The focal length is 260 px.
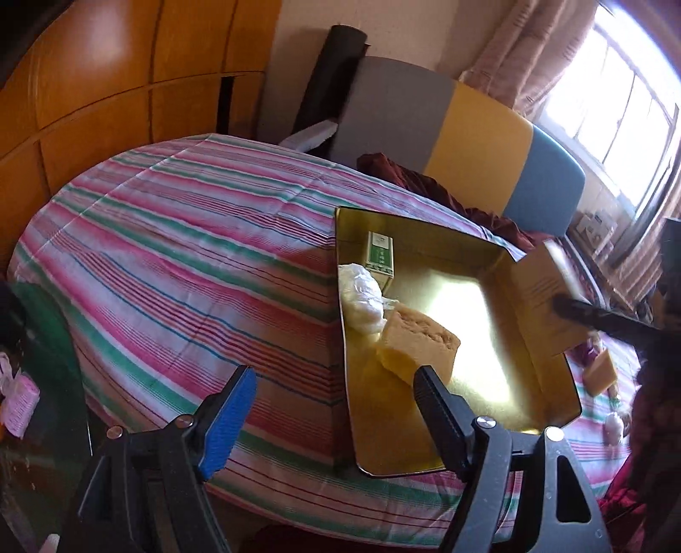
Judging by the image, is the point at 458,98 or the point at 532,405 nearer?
the point at 532,405

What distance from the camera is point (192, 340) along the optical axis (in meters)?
0.199

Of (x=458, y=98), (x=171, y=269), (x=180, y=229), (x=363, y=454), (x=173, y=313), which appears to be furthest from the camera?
(x=458, y=98)

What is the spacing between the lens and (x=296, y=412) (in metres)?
0.184

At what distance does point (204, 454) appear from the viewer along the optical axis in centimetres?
6.1

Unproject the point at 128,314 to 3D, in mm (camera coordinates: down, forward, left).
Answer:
(17, 194, 200)

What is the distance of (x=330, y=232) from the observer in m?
0.339

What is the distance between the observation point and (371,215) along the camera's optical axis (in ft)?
0.992

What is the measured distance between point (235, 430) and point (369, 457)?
0.123 metres

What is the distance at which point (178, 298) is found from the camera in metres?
0.222

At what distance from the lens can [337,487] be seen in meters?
0.152

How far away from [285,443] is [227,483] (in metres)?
0.054

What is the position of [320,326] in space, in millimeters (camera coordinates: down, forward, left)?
(27, 241, 14)

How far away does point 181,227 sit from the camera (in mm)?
288

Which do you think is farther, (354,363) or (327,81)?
(327,81)

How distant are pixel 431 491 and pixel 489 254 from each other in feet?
1.067

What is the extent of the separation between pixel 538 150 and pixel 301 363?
1182 mm

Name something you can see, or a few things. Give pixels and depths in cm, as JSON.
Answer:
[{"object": "small green box", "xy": [380, 252], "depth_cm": 28.1}, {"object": "yellow sponge", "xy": [419, 343], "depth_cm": 17.6}, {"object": "gold tray", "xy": [398, 432], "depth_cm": 18.4}]
